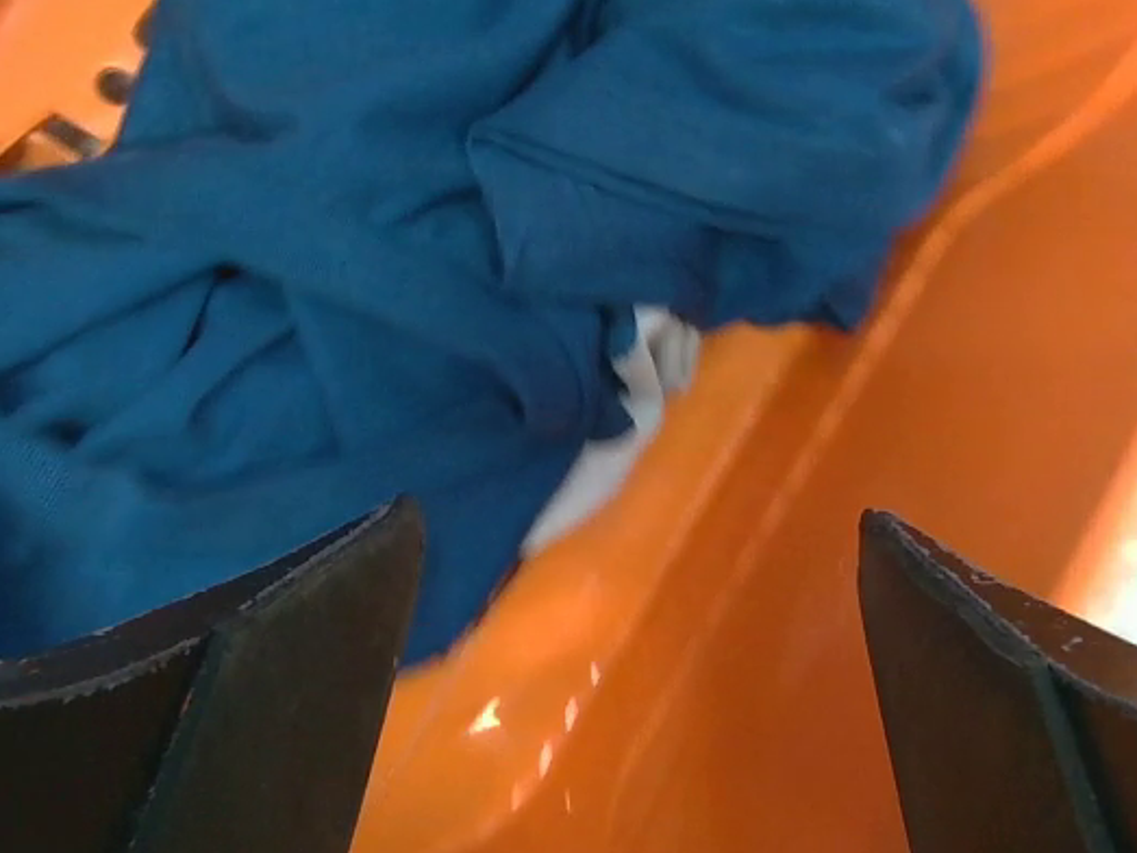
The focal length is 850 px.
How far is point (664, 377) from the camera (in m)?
0.248
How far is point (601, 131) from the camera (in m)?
0.228
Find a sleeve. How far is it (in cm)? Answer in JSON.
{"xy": [725, 166], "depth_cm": 23.6}
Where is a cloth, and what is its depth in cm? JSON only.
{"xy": [440, 133], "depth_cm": 21.4}
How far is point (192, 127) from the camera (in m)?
0.210
